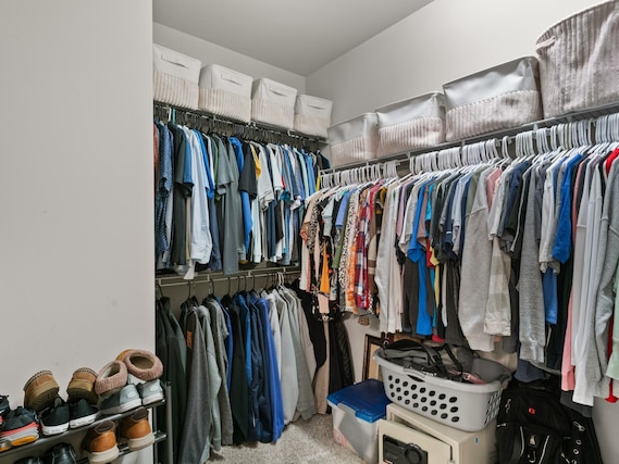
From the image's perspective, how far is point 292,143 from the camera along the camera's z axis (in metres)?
2.83

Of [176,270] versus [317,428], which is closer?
[176,270]

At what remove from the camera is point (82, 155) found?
1.27 meters

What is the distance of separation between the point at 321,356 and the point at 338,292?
0.67m

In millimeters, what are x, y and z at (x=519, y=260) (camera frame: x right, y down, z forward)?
(865, 117, 1442)

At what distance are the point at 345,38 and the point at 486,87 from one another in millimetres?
1306

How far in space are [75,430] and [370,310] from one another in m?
1.41

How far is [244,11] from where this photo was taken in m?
2.22

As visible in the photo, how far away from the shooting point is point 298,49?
2.69 m

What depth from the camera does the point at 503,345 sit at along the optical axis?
1467 millimetres

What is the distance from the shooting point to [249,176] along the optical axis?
2208 millimetres

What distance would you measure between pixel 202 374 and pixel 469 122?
1957 mm

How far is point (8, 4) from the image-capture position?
3.73 feet

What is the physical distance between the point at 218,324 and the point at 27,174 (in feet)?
4.14

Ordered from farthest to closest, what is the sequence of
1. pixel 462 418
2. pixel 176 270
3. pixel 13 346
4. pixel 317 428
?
pixel 317 428 > pixel 176 270 > pixel 462 418 > pixel 13 346

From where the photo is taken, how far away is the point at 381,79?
8.27ft

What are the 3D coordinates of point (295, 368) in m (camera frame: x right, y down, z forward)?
(-0.10, 0.95, 2.40)

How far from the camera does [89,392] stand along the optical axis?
1060 mm

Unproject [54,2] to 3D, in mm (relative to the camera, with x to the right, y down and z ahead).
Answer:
(-918, -827, 1221)

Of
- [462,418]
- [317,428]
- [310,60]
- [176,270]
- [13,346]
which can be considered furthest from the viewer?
[310,60]

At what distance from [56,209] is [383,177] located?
1.78 metres

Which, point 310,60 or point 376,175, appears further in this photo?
point 310,60
